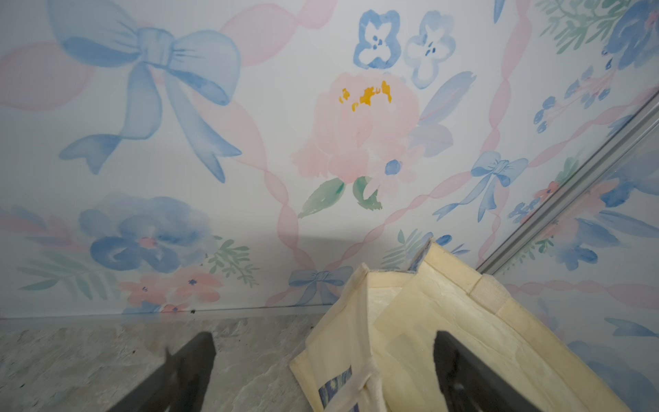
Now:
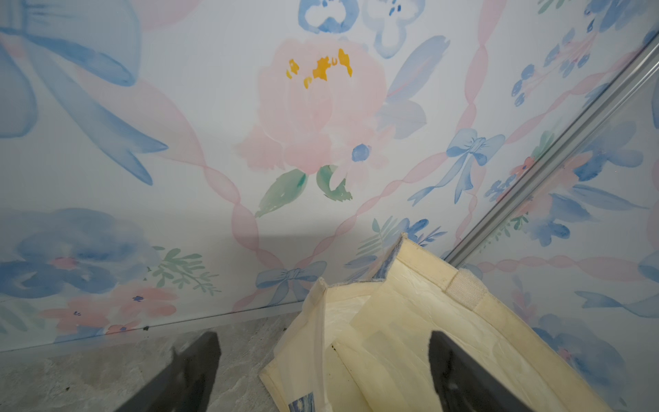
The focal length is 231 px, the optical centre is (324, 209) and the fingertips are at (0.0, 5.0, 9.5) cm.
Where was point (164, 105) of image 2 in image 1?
[245, 121]
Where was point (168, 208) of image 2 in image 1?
[231, 203]
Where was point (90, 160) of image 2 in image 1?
[185, 160]
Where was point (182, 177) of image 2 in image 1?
[247, 178]
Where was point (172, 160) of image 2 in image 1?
[243, 163]
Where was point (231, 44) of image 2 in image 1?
[301, 76]
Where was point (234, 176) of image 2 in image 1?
[286, 180]
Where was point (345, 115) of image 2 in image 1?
[383, 134]
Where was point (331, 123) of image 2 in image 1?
[370, 140]
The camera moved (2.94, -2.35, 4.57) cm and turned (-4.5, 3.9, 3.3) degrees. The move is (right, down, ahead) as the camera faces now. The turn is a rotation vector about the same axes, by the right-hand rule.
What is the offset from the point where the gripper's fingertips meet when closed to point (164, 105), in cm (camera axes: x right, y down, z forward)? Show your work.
Match in image 1: (245, 121)
Lens distortion: small
With the camera's turn undone = (245, 121) rotated by (4.5, -3.9, -3.3) degrees = (218, 102)
Parallax in x = 218 - 164 = 54 px
Pixels from centre = 218 - 324 = -106 px
Depth = (focal length × move right - pixels from centre × move ahead) / parallax = (231 × 2.94 - (-106) × 4.57) / 54 = (679.14 - (-484.42)) / 54 = 1163.56 / 54 = 21.5 cm
Right of the camera ≈ -15.0 cm
Down from the camera ≈ -9.1 cm
From the fingertips = (right, down, depth) - fingertips = (-15.0, -9.1, 21.5) - (0.0, 5.0, 9.5) = (-15.0, -14.1, 12.0) cm
Between the fingers? no
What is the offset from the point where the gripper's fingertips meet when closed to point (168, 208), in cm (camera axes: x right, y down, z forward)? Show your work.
Match in image 1: (231, 203)
Lens distortion: small
With the camera's turn undone = (231, 203) rotated by (4.5, -3.9, -3.3) degrees = (211, 190)
Parallax in x = 211 - 168 = 43 px
Pixels from centre = 211 - 324 = -113 px
Depth = (focal length × move right - pixels from centre × move ahead) / parallax = (231 × 2.94 - (-113) × 4.57) / 43 = (679.14 - (-516.41)) / 43 = 1195.55 / 43 = 27.8 cm
Right of the camera ≈ -18.9 cm
Down from the camera ≈ -0.2 cm
From the fingertips = (right, down, depth) - fingertips = (-18.9, -0.2, 27.8) - (0.0, 5.0, 9.5) = (-18.9, -5.2, 18.3) cm
Between the fingers? no
